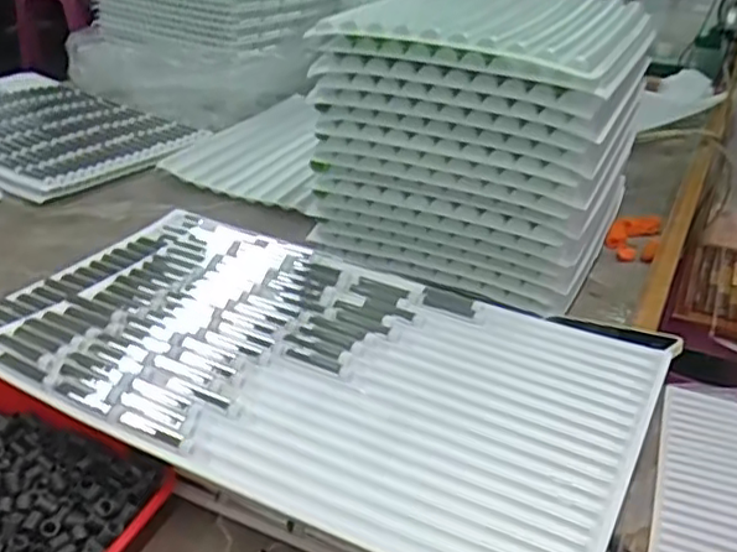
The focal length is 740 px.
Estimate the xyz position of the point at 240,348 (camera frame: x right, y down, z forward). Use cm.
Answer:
(-10.6, 6.1, 61.4)

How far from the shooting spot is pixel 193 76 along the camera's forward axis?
1.31m

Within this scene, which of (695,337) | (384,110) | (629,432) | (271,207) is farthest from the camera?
(695,337)

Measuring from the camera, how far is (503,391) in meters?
0.59

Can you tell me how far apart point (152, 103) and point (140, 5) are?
0.550ft

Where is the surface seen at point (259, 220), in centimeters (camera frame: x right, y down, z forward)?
(-15.3, -7.7, 104.9)

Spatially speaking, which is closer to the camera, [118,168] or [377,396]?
[377,396]

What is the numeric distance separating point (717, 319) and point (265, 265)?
0.90 m

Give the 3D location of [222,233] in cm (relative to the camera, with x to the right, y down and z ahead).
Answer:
(-15.6, -4.5, 79.7)

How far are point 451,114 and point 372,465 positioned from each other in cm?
41.0

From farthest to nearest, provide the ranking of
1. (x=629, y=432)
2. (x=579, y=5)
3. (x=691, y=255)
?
(x=691, y=255), (x=579, y=5), (x=629, y=432)

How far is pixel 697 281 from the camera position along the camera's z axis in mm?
1392

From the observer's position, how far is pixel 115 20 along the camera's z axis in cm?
138.1

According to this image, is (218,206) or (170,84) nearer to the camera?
(218,206)

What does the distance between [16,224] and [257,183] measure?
31.9cm

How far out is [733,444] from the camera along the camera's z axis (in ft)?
3.28

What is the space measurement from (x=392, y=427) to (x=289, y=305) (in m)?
0.18

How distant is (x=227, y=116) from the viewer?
1.31m

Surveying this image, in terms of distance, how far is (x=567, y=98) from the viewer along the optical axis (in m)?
0.72

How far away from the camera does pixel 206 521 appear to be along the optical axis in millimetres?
545

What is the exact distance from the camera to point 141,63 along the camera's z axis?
4.446ft

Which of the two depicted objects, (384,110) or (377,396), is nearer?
(377,396)

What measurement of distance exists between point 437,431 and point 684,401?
0.63m
